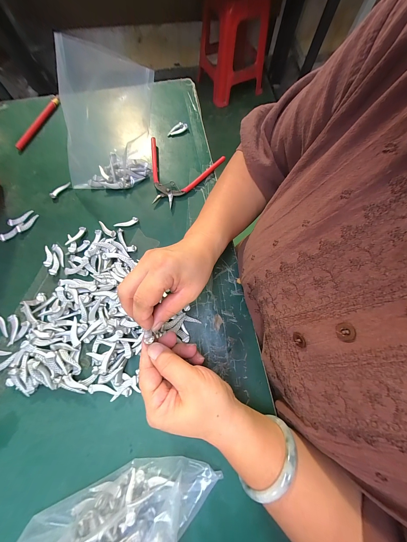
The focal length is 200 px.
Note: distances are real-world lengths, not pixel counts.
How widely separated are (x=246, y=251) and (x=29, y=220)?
34.5 centimetres

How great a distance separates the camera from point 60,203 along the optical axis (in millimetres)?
336

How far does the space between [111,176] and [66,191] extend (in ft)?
0.267

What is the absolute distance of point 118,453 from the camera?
232 mm

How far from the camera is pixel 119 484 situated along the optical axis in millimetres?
217

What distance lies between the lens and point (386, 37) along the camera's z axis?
0.436 feet

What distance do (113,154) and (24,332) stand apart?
0.309 meters

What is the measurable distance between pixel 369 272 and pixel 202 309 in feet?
0.619

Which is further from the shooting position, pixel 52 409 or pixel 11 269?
pixel 11 269

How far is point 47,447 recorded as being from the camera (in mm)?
236

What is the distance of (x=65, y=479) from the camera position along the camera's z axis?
0.225 metres

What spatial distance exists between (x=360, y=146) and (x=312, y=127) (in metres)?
0.067

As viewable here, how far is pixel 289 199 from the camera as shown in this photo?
7.79 inches

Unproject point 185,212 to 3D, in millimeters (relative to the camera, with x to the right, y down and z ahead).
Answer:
(-30, -97, 330)

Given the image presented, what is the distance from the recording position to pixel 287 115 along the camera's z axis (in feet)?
0.755

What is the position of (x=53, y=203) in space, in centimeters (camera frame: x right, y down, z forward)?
(-25.4, -11.4, 33.7)

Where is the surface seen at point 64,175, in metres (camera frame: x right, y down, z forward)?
(-0.244, -0.169, 0.350)

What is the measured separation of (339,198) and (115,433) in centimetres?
34.0

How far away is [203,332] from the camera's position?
10.69 inches

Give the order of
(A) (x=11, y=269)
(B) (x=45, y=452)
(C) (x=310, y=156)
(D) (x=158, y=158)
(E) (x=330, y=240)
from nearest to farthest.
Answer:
(E) (x=330, y=240) < (C) (x=310, y=156) < (B) (x=45, y=452) < (A) (x=11, y=269) < (D) (x=158, y=158)

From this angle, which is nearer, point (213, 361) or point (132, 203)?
point (213, 361)

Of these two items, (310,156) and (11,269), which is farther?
(11,269)

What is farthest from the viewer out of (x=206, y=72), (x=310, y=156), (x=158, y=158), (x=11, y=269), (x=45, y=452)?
(x=206, y=72)
